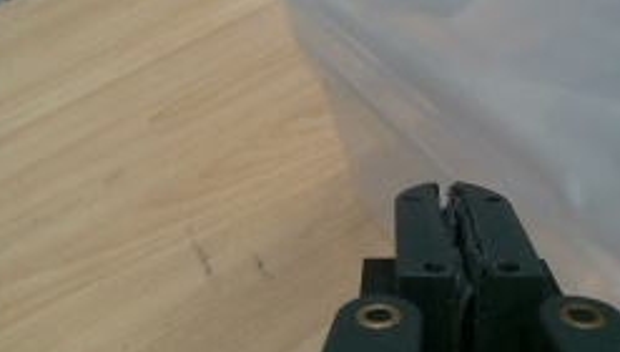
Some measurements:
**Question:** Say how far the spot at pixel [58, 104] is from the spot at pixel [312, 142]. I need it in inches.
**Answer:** approximately 6.3 in

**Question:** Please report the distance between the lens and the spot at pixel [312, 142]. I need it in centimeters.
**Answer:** approximately 28.2 cm

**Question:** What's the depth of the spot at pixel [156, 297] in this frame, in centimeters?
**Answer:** approximately 24.7 cm

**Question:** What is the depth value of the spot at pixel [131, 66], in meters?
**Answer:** approximately 0.348 m

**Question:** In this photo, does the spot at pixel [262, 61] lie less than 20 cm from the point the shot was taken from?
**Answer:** nope

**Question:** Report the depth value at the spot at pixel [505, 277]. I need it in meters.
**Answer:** approximately 0.075 m

